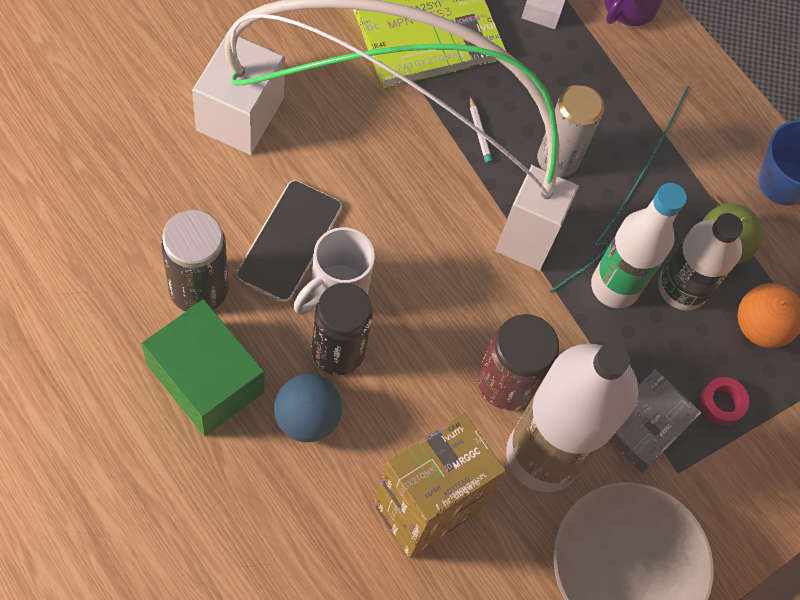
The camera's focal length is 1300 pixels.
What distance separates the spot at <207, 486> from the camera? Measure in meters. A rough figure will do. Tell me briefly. The depth of the spot at <207, 486> is 1.4 m.
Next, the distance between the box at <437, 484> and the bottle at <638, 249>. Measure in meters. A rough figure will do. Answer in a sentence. distance from the box at <437, 484> to the bottle at <638, 249> is roughly 0.4 m
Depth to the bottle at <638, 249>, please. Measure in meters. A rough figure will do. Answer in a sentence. The distance from the camera to the bottle at <638, 249> comes out to 1.4 m.
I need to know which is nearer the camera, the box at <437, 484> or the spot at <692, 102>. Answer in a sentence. Between the box at <437, 484> and the spot at <692, 102>, the one more in the foreground is the box at <437, 484>.
